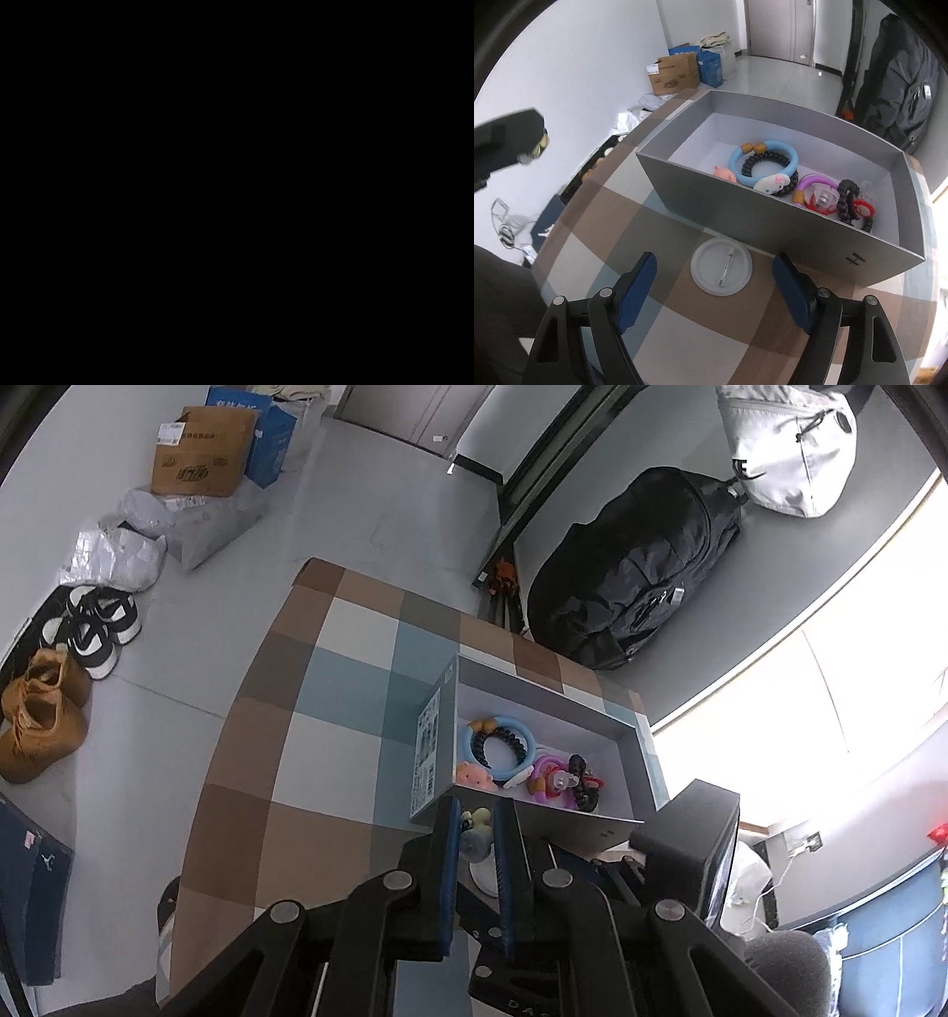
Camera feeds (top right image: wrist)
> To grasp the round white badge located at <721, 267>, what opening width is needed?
0.042 m
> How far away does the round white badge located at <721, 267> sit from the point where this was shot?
0.119 m
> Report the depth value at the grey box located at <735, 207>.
0.093 m
